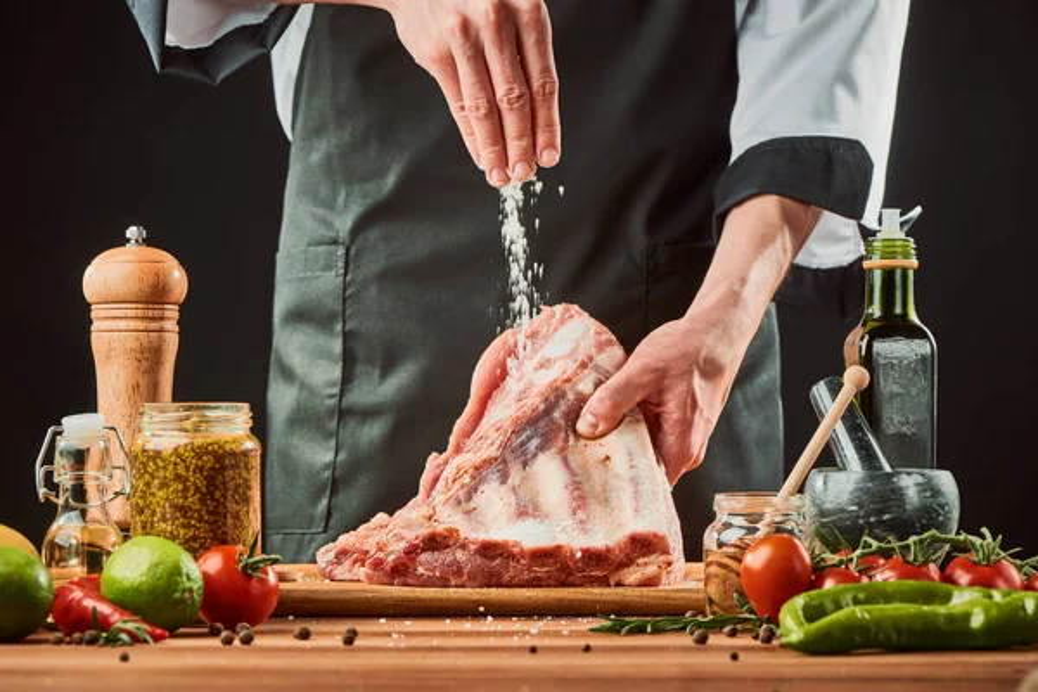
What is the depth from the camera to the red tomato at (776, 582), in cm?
144.4
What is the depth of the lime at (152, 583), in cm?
142.5
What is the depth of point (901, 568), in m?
1.45
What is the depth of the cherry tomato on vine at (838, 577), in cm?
145.0
